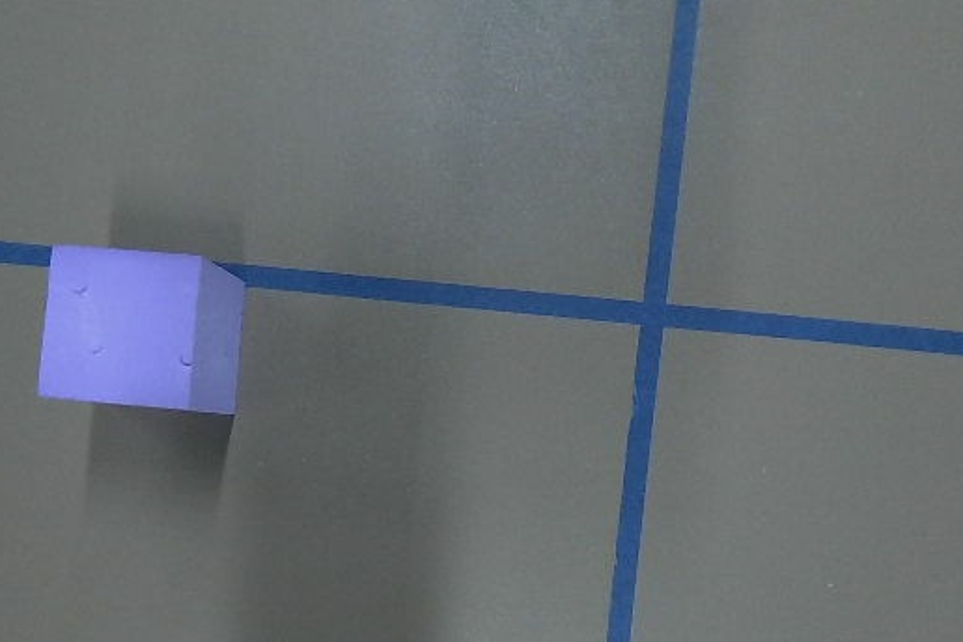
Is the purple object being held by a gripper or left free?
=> It is left free, with no gripper touching it.
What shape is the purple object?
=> Roughly a cube
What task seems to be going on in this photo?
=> The camera seems to be viewing a lone block on a taped surface, perhaps in order to pick it up.
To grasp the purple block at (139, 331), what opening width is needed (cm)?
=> 8.1 cm
